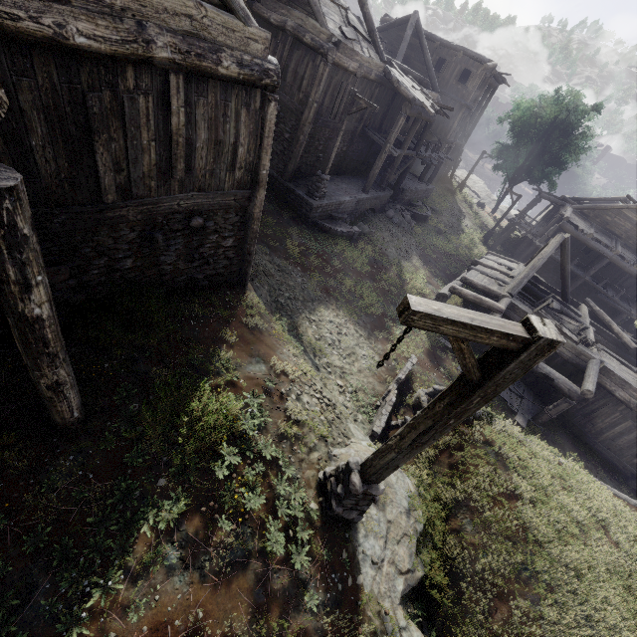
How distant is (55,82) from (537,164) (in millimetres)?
42731

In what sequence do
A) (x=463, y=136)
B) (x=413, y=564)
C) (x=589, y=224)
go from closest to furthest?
(x=413, y=564), (x=589, y=224), (x=463, y=136)

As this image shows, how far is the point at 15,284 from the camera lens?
3.20m

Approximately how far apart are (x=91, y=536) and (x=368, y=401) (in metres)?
8.27

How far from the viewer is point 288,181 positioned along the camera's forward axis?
1625 cm

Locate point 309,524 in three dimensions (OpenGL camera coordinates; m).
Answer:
(-0.16, -3.50, -5.43)

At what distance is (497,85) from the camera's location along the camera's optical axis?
95.6 ft

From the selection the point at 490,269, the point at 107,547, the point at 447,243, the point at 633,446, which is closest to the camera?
the point at 107,547

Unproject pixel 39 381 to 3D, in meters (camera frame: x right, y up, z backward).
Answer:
(-3.66, -0.83, -4.18)

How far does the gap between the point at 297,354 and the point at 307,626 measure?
6.38m

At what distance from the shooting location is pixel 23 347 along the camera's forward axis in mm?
3734

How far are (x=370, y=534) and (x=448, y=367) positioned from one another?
404 inches

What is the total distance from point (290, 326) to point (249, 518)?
6710 millimetres

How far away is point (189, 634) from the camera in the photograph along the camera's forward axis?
4.03 m

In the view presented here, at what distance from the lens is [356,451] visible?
22.7 feet

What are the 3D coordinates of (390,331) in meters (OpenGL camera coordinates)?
(3.29, -0.61, -14.54)

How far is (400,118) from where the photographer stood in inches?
672

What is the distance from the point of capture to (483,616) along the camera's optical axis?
212 inches

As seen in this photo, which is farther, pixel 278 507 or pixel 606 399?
pixel 606 399

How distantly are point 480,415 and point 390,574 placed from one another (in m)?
4.67

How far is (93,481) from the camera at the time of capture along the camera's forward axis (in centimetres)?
470

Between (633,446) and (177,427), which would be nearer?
(177,427)

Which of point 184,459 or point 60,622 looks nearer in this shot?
point 60,622
